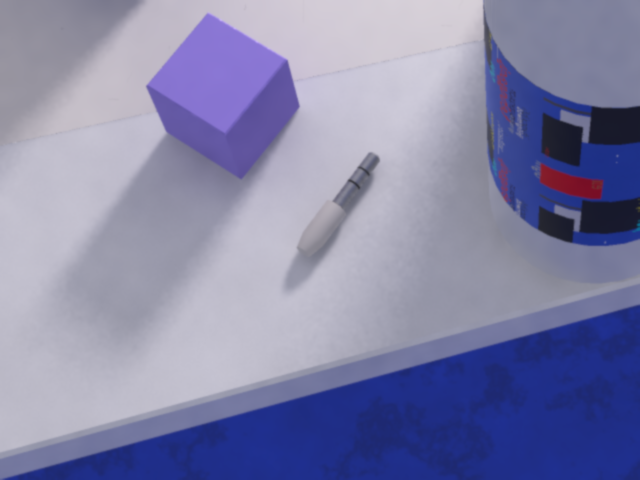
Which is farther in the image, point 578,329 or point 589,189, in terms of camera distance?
point 578,329

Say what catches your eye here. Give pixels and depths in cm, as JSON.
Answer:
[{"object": "plug", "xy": [335, 208], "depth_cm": 65.9}]

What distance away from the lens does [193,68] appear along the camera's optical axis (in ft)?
2.152

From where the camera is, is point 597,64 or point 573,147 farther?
point 573,147

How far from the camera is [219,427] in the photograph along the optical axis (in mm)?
1559

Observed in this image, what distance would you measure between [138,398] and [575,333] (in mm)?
970

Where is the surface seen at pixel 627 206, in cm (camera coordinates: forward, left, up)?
(57.3, -11.5, 1.3)

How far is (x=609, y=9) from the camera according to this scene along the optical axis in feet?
1.471

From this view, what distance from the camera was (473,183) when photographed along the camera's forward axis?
66.8 centimetres

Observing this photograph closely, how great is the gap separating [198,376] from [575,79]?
23.2cm

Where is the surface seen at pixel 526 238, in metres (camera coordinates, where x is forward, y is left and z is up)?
(0.629, -0.085, 0.001)

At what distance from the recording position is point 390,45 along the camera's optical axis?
0.700 meters

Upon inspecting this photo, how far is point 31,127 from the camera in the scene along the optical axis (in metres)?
0.704

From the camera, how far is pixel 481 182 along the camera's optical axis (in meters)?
0.668

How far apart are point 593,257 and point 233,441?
3.197 ft

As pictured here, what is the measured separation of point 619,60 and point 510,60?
47mm

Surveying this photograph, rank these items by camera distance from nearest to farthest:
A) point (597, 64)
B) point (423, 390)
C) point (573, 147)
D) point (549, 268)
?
point (597, 64) → point (573, 147) → point (549, 268) → point (423, 390)

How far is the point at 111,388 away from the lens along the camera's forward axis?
25.55 inches
